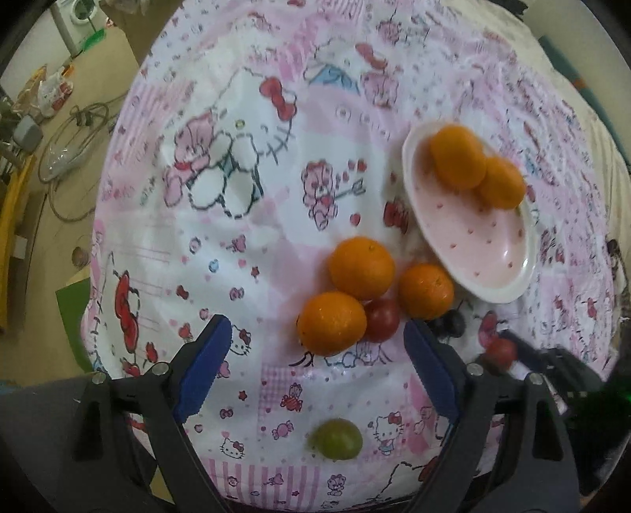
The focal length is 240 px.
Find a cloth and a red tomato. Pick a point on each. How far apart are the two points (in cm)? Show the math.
Cloth: at (248, 155), depth: about 15.5 cm
Red tomato: at (382, 312), depth: about 15.6 cm
Gap across the image: about 14.1 cm
Depth gap = 15.6 - 15.5 = 0.1 cm
Total distance = sqrt(gap across the image^2 + depth gap^2) = sqrt(14.1^2 + 0.1^2) = 14.1 cm
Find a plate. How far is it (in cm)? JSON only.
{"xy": [487, 248], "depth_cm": 20.8}
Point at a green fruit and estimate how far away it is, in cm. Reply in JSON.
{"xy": [336, 439], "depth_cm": 12.5}
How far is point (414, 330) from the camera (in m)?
0.100
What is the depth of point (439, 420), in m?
0.152
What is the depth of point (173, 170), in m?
0.148
